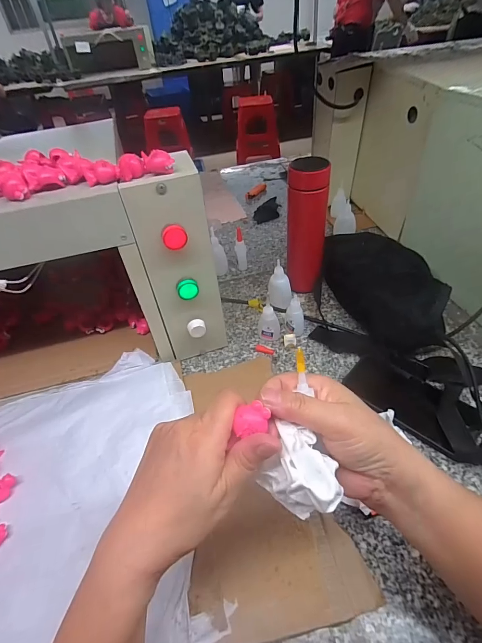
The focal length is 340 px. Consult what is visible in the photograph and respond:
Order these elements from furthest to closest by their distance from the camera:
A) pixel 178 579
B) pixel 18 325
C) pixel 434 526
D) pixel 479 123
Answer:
pixel 18 325
pixel 479 123
pixel 178 579
pixel 434 526

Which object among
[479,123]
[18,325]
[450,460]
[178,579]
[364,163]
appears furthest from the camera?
[364,163]

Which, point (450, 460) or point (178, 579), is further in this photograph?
point (450, 460)

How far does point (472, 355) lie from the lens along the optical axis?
1.655 ft

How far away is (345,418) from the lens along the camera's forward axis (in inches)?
8.87

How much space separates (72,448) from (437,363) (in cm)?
50.2

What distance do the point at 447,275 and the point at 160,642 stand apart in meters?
0.622

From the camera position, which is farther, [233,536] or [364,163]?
[364,163]

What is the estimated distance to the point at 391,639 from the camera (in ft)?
0.964

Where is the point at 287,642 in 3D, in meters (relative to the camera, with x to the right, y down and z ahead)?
(0.041, 0.283, 0.298)

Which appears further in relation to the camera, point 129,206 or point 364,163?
point 364,163

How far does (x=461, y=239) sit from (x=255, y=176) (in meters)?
0.682

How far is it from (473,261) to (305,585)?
1.626 ft

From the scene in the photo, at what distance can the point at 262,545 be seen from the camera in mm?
340

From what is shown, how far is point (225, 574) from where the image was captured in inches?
12.77

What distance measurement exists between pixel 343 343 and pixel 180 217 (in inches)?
12.39

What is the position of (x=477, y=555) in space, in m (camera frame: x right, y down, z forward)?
(0.165, 0.164, 0.236)

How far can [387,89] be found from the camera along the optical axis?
654 millimetres

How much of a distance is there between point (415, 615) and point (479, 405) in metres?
0.228

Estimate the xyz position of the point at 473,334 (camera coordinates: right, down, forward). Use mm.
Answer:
(368, 21, 535)

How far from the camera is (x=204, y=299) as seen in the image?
467mm

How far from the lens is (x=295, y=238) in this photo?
578 millimetres

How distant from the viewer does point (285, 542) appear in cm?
34.3
